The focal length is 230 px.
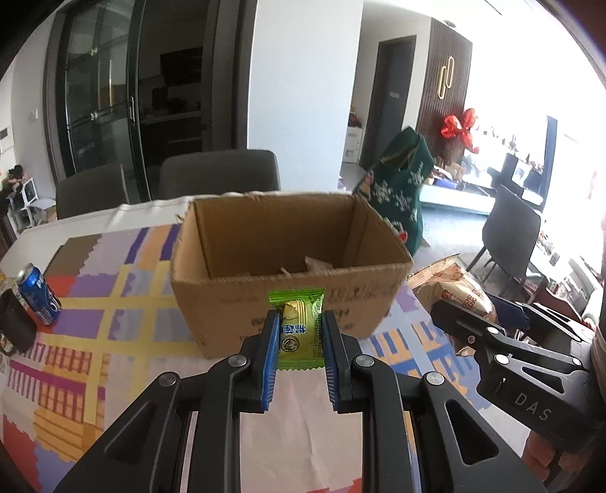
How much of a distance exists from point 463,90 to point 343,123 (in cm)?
193.5

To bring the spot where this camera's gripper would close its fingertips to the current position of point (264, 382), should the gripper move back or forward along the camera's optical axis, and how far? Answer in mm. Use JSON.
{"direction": "back", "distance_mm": 59}

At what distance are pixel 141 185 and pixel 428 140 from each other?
277.8 centimetres

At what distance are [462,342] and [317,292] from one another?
93 millimetres

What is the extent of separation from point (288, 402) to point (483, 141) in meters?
3.351

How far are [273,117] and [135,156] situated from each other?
3.080ft

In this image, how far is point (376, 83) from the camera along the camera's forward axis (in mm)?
2614

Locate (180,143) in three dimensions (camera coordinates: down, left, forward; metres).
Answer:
(-1.608, 1.681, 2.666)

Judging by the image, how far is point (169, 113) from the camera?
2481 millimetres

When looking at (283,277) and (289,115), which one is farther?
(289,115)

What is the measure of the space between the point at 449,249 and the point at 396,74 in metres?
2.612

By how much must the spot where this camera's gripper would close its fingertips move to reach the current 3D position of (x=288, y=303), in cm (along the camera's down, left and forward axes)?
(-1.0, 0.6, -0.7)

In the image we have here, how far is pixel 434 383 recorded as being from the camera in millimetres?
61

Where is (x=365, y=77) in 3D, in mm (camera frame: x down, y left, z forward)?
(-2801, -1009, 2717)

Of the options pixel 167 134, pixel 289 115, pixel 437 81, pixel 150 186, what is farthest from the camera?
pixel 167 134

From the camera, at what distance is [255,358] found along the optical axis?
0.085 metres

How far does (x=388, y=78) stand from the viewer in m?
2.530

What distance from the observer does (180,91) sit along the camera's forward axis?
2368mm

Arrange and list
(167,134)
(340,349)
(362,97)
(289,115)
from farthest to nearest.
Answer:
(362,97), (167,134), (289,115), (340,349)

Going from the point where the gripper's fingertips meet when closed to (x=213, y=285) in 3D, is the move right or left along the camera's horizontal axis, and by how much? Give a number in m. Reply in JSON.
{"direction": "left", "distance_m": 0.069}

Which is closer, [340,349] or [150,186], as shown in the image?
[340,349]

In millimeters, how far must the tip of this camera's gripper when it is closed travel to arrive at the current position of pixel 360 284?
100

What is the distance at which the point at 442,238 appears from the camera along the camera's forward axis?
6.536 ft

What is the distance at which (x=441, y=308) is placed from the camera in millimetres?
126

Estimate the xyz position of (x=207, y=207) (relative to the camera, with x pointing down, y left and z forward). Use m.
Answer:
(-0.065, 0.120, 0.281)

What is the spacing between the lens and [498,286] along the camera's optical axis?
1.487 metres

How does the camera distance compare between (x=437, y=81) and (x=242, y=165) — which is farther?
(x=437, y=81)
